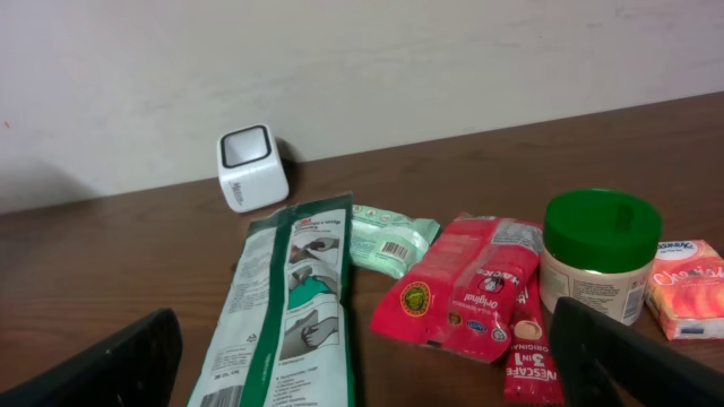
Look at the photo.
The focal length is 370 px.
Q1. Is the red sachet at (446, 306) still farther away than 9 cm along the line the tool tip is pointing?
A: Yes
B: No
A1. A

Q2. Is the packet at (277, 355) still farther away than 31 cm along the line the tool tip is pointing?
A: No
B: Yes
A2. A

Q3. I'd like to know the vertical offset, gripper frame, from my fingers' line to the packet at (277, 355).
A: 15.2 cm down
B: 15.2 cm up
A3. A

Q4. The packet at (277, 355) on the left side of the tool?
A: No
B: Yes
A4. B

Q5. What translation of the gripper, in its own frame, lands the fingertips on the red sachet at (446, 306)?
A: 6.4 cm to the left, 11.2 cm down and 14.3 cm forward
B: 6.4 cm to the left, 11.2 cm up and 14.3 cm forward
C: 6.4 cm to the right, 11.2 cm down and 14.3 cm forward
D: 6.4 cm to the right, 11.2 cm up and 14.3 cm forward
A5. C

